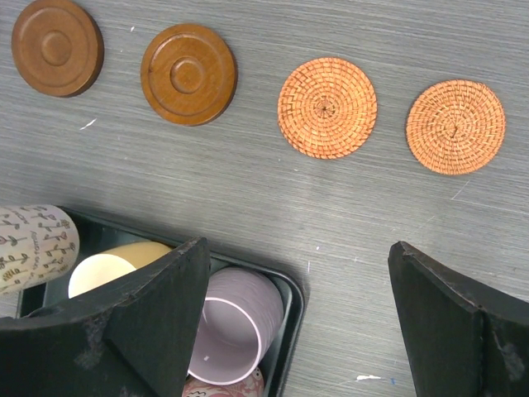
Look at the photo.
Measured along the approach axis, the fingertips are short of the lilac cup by 5.9 centimeters.
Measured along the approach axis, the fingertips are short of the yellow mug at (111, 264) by 8.6 centimeters.
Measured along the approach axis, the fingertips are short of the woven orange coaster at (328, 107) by 24.3 centimeters.
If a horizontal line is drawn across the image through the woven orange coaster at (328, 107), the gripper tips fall below it.
